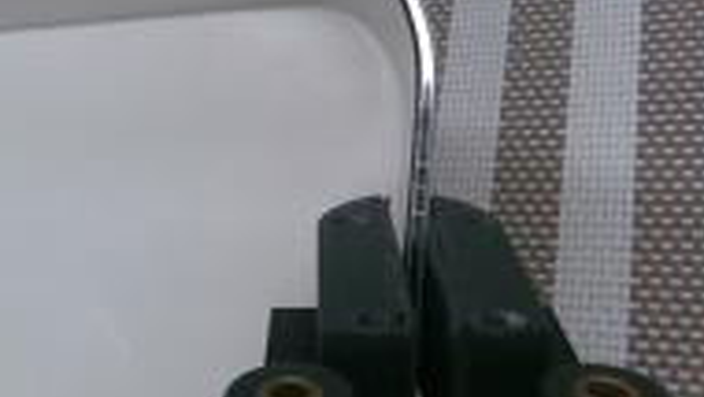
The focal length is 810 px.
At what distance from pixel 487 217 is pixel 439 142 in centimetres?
4.9

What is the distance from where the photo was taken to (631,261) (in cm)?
12.2

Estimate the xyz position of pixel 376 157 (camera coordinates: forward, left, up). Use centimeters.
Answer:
(11.8, -0.3, 0.6)

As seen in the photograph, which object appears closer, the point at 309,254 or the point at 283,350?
the point at 283,350

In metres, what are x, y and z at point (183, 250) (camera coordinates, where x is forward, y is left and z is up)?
(0.128, 0.027, -0.008)

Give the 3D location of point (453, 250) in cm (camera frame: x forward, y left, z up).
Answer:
(8.7, -1.1, -0.6)

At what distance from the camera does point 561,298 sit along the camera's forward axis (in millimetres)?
124

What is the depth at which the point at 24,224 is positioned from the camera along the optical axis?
0.144 m

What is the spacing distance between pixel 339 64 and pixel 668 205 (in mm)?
55

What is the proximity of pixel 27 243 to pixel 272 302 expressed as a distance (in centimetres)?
5.3

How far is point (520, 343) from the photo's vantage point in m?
0.072

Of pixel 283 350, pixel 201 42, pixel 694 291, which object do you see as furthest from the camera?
pixel 201 42

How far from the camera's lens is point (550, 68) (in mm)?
140

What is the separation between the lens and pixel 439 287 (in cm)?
8.2

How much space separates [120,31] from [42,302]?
0.173ft

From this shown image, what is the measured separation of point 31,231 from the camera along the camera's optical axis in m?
0.143

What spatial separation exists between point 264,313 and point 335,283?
0.038 meters

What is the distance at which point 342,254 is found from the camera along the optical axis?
0.088 m

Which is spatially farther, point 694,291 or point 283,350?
point 694,291

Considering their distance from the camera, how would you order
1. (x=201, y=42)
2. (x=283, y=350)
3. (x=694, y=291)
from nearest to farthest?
(x=283, y=350)
(x=694, y=291)
(x=201, y=42)

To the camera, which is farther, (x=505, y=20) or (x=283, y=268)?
(x=505, y=20)

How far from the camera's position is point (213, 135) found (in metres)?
0.134

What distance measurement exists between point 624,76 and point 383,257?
0.227ft
